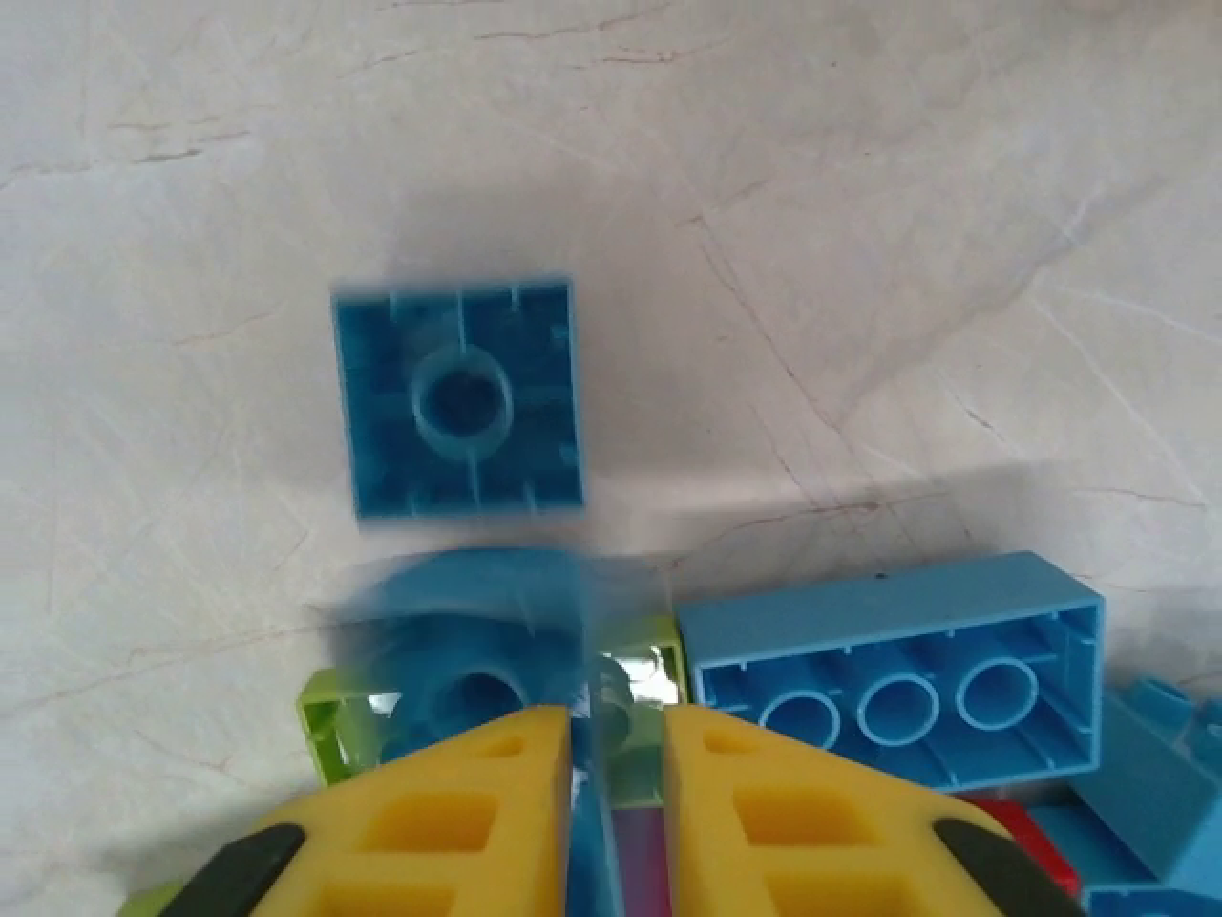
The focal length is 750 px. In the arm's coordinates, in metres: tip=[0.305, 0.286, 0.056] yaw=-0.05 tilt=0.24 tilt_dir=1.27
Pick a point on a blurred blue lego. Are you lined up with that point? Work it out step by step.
Blurred blue lego: pixel (468, 660)
Where the gripper would land: (599, 616)
Error right in the image ≈ -0.022 m
Error up in the image ≈ -0.003 m
Image right, in the arm's axes = (cos(yaw), sin(yaw)) = (cos(-0.05), sin(-0.05)) = (0.999, -0.050)
Image up, in the arm's axes = (-sin(yaw), cos(yaw)) = (0.050, 0.999)
Move = error right * image right + error up * image up = -0.022 * (0.999, -0.050) + (-0.003) * (0.050, 0.999) = (-0.022, -0.002) m
New position = tip + move = (0.305, 0.286) + (-0.022, -0.002) = (0.283, 0.284) m
Distance to move = sqrt((-0.022)^2 + (-0.002)^2) = 0.022 m
Lined up (within 0.02 m)? 0.022 >= 0.02, so no
